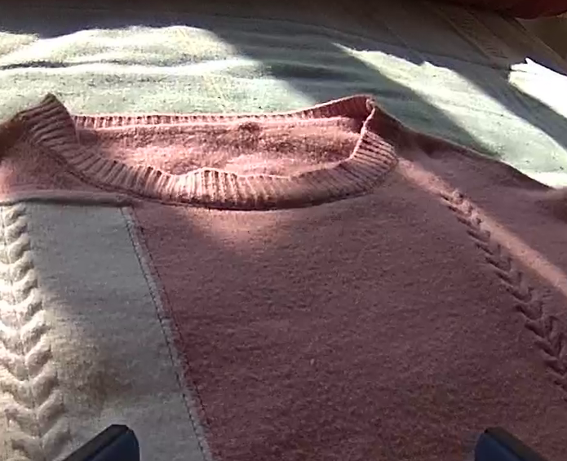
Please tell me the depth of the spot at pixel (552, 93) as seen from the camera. approx. 24.9 inches
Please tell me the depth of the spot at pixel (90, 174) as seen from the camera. approx. 11.1 inches
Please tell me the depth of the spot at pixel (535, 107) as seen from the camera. approx. 22.9 inches
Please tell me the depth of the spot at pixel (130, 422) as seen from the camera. approx. 7.5 inches
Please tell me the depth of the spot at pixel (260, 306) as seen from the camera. approx. 9.5 inches
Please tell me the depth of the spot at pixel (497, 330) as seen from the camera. approx. 10.6 inches
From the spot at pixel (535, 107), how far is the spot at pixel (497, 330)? approx. 15.4 inches
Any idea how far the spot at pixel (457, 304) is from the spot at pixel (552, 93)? approx. 18.2 inches
